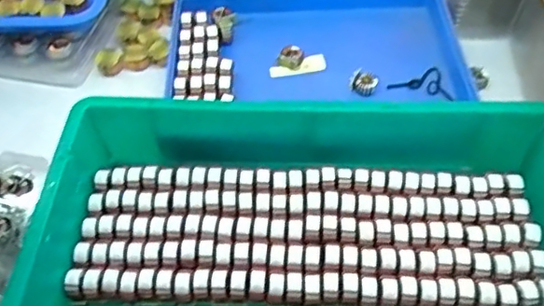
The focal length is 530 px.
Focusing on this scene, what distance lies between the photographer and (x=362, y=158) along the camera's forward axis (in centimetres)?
52.7

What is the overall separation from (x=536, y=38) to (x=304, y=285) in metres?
0.383

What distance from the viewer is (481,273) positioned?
43.2 cm

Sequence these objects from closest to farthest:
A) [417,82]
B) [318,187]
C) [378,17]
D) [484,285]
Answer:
[484,285]
[318,187]
[417,82]
[378,17]

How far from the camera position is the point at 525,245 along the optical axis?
1.466 ft

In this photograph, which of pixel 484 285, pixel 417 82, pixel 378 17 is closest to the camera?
pixel 484 285

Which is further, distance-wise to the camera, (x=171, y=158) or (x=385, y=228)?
(x=171, y=158)

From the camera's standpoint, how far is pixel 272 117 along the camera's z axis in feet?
1.592

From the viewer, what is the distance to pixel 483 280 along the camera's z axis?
1.409ft

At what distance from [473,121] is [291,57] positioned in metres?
0.217

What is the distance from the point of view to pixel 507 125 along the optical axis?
49.4 centimetres

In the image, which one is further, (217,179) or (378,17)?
(378,17)

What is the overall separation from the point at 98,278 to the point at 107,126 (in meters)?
0.141

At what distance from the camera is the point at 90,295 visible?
16.97 inches

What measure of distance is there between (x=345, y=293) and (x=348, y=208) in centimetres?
8.0

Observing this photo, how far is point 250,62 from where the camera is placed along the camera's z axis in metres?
0.649

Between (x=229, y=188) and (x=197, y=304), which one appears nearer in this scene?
(x=197, y=304)

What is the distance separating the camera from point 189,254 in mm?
449

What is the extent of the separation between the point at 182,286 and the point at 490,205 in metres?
0.276

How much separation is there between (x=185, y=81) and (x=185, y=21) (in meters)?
0.099

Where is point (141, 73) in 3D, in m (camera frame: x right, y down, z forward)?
(-0.154, -0.094, 0.628)

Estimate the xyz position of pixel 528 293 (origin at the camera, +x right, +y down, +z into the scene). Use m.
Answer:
(0.201, 0.110, 0.419)

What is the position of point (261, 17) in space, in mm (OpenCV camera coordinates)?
(-13, -170, 674)
